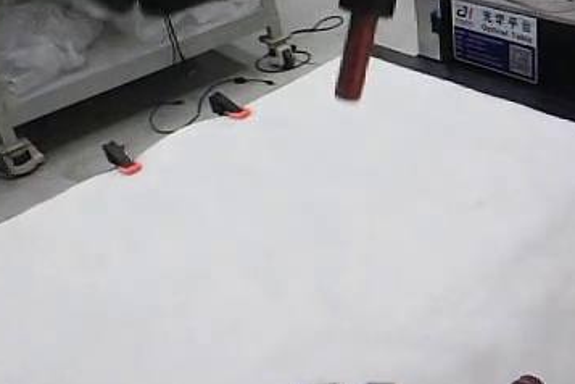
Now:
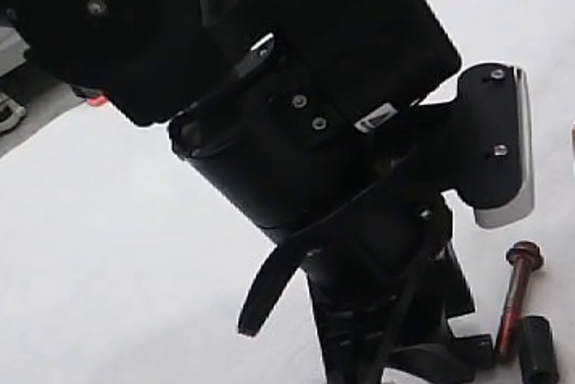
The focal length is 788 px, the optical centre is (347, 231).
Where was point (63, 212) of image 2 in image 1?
[78, 273]
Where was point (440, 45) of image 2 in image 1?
moved
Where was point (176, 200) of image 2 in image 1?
[191, 279]
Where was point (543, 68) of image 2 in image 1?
[562, 206]
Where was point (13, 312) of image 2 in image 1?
[13, 366]
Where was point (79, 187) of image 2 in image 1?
[97, 251]
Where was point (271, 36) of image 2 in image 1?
moved
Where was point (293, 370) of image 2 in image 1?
out of view
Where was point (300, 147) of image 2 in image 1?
moved
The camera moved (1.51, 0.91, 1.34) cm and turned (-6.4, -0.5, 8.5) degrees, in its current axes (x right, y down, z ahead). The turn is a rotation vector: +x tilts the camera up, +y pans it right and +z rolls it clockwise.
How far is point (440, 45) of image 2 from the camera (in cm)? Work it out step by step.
In image 1: it moved, so can't triangulate
Depth: about 25.0 cm
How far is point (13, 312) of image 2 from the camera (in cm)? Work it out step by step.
In image 1: (13, 366)
Lens distortion: small
Corrected for the turn = (13, 366) rotated by (6.4, 0.5, -8.5) degrees = (43, 323)
Shift in x = 43 - 13 = 30 px
Pixels from centre = 43 - 347 = -304 px
Depth = (focal length * move right - pixels from centre * move ahead) / shift = (788 * 1.51 - (-304) * 1.34) / 30 = (1189.88 - (-407.36)) / 30 = 1597.24 / 30 = 53.2 cm
